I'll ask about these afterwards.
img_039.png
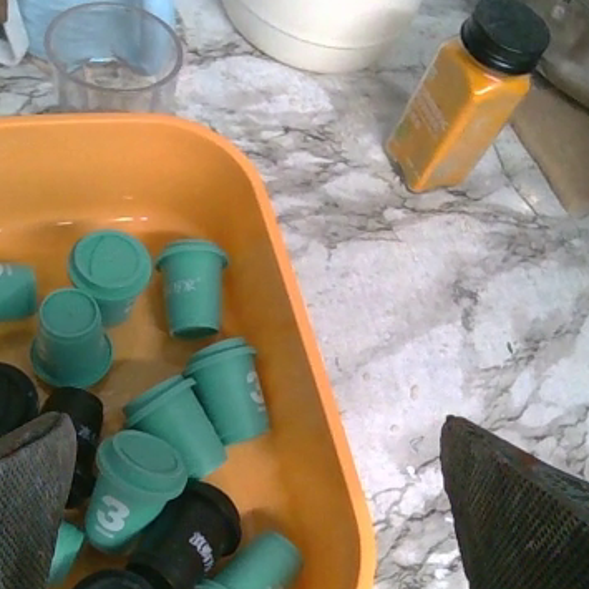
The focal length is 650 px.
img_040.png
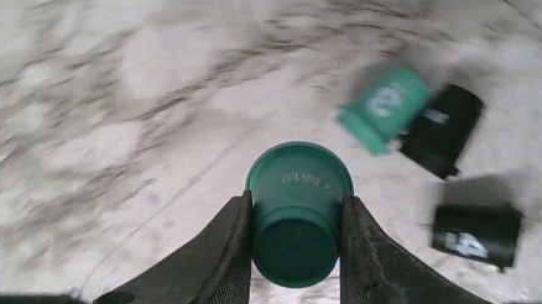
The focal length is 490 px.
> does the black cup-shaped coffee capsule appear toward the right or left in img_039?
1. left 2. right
1
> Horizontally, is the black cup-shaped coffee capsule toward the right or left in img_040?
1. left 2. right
2
